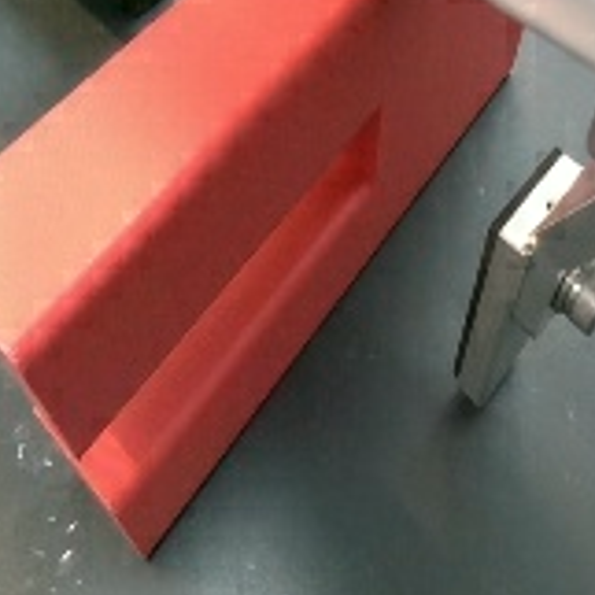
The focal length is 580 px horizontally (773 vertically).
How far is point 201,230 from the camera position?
3.37 inches

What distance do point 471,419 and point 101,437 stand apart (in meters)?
0.080

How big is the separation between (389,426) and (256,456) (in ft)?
0.100

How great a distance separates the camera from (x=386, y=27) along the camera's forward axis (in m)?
0.104

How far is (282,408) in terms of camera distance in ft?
0.438

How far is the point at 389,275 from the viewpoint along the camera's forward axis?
5.86 inches

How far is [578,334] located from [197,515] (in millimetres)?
96

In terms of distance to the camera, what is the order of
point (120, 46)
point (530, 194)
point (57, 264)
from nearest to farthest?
point (57, 264) < point (530, 194) < point (120, 46)

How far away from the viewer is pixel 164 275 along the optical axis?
8.3 centimetres

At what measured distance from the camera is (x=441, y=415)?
131mm

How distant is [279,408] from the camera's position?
134mm

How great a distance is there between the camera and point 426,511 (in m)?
0.122

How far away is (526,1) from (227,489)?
3.59 inches

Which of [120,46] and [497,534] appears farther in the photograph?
[120,46]

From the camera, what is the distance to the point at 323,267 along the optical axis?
0.127 m

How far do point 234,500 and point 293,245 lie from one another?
4.3 cm

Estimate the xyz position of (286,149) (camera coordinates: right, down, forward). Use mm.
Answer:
(-2, -18, 95)

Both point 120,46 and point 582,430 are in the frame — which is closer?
point 582,430

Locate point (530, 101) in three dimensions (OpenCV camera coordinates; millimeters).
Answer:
(71, -45, 175)

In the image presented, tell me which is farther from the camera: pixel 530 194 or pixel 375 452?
pixel 375 452

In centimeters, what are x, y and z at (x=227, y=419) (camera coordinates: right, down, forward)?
(-1.5, 1.9, 12.0)

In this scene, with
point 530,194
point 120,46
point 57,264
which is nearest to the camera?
point 57,264

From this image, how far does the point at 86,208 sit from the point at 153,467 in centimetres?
4.2
